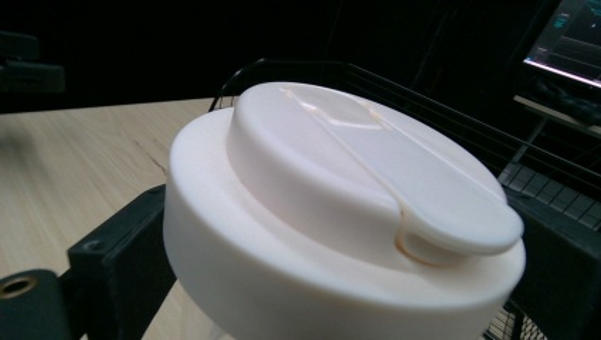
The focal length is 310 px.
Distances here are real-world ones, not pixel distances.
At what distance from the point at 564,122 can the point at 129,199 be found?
151.6cm

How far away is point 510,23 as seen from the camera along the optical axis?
1330mm

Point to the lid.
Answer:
(340, 206)

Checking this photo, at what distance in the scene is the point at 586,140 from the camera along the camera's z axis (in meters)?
1.519

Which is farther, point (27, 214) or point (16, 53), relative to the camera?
point (16, 53)

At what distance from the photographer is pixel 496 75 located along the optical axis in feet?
4.592

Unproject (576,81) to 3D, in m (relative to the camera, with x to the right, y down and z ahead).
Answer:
(1.301, -0.417, 1.442)

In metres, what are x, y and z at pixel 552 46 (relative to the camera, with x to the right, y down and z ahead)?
(1.210, -0.595, 1.469)

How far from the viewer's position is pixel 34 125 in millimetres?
388

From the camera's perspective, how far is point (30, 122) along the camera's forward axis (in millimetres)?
391

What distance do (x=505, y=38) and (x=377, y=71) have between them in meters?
0.563

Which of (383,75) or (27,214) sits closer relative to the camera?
(27,214)

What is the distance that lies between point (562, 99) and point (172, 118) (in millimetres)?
1421

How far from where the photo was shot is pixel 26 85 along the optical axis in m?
0.274

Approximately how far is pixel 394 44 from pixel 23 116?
1.475m

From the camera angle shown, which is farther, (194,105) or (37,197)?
(194,105)

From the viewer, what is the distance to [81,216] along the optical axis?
29.2 cm

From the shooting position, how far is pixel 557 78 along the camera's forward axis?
1.480 metres
